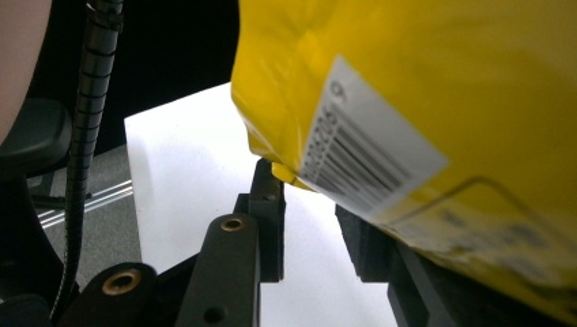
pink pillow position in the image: Pink pillow not visible
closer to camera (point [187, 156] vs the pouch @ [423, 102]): The pouch @ [423, 102]
